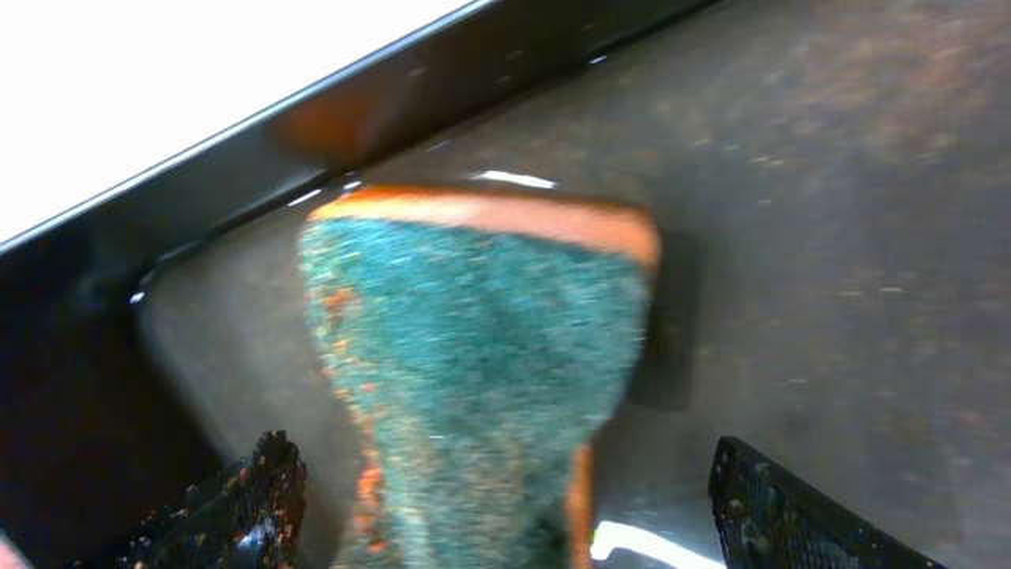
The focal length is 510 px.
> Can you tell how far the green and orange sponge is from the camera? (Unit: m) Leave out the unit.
0.080
